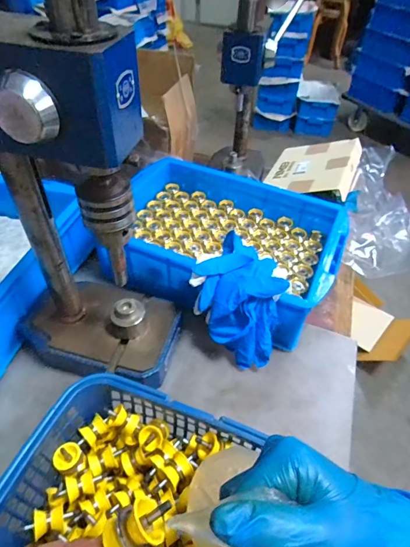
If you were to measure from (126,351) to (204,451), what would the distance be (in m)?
0.168

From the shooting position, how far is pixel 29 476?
31.7 centimetres

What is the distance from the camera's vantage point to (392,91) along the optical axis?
1.890 meters

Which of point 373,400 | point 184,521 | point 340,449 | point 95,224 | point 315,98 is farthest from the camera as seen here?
point 315,98

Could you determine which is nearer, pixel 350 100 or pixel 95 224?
pixel 95 224

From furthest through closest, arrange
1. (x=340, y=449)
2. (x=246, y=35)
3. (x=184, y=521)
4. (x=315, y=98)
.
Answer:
(x=315, y=98) > (x=246, y=35) > (x=340, y=449) > (x=184, y=521)

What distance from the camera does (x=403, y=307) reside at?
1.290 metres

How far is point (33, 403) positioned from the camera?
0.446m

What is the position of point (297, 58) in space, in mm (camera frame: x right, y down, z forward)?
(482, -1117, 1859)

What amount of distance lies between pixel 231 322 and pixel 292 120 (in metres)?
1.992

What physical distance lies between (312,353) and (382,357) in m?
0.758

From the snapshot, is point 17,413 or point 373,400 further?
point 373,400

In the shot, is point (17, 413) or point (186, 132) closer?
point (17, 413)

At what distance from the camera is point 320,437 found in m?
0.436

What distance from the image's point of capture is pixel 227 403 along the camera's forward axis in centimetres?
46.3

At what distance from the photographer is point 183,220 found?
2.012 feet

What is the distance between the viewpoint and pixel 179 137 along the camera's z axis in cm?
72.1

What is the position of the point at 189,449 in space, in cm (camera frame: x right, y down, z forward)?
(-1.5, 17.3, 35.2)

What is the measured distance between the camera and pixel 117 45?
230 millimetres

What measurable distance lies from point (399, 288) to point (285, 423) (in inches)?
41.81

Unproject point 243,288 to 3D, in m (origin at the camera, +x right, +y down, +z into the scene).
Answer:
(0.046, 0.018, 0.429)

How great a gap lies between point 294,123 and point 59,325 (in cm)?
205.4

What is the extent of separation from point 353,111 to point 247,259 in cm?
215.1
